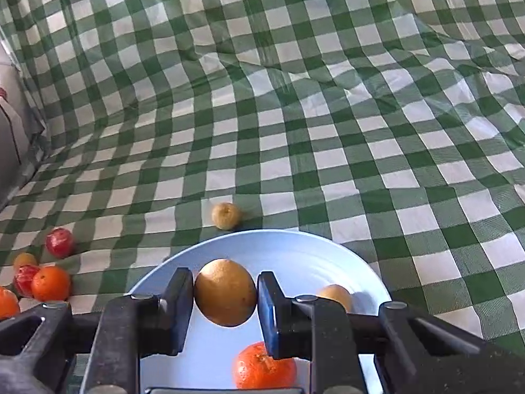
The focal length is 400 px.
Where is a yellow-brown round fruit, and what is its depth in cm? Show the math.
Location: (225, 294)
Edges: (225, 259), (225, 326)
Size in the image = 326 - 259 = 67 px
Real size ≈ 2.3 cm
Distance = focal length × real size / size in the image = 400 × 2.3 / 67 = 13.7 cm
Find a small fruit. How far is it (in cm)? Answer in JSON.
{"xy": [255, 369], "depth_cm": 21.8}
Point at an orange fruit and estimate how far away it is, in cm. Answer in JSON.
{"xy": [52, 284], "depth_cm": 33.8}
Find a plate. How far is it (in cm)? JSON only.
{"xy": [305, 262], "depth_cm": 30.0}
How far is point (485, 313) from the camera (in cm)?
22.5
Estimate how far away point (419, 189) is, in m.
0.348
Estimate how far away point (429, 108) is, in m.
0.439
